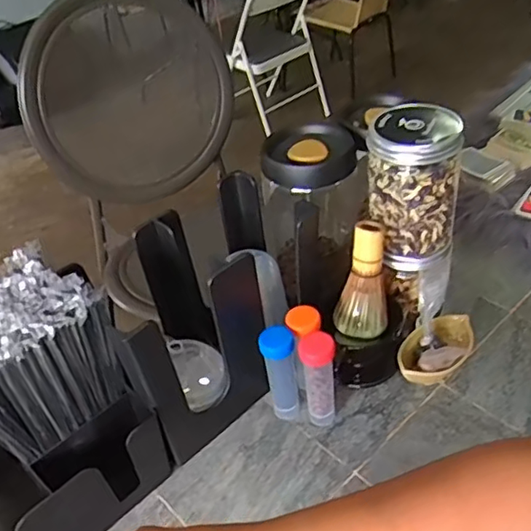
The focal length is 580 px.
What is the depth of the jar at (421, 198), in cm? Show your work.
Opposite edges: (414, 102), (414, 271)
True size ≈ 17.4 cm
Size in the image = 271 - 102 = 169 px
Distance = focal length · true size / size in the image = 580 · 17.4 / 169 = 59.7 cm
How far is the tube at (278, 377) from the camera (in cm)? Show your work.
Opposite edges: (274, 325), (283, 419)
True size ≈ 9.9 cm
Size in the image = √((283 - 274)² + (419 - 325)²) = 94 px
Distance = focal length · true size / size in the image = 580 · 9.9 / 94 = 61.1 cm
